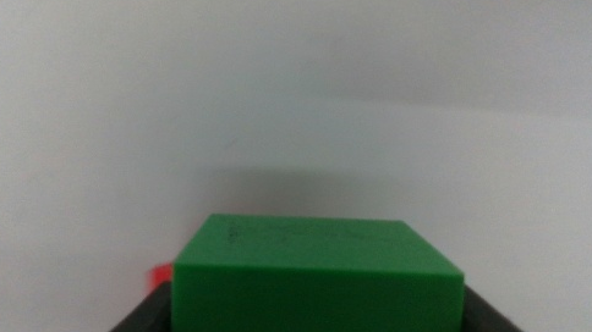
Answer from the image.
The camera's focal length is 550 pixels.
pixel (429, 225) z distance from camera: 26 centimeters
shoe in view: no
